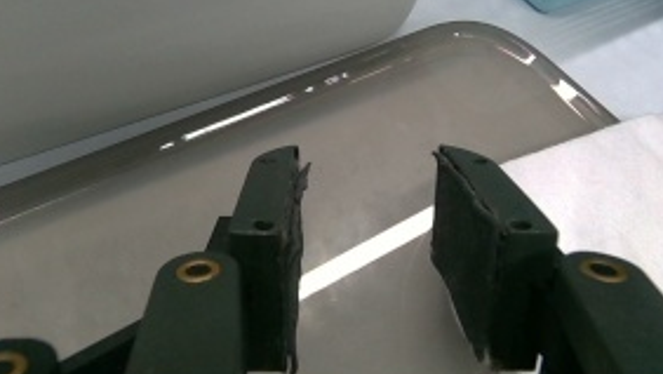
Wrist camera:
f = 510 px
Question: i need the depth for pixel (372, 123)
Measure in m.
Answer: Somewhere near 0.190 m.

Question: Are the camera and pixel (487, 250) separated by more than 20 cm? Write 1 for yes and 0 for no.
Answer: 0

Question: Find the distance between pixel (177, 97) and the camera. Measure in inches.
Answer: The camera is 6.7 in from pixel (177, 97).

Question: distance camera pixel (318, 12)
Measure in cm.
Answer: Looks like 17.4 cm.

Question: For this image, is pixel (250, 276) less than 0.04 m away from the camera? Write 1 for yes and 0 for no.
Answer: 0

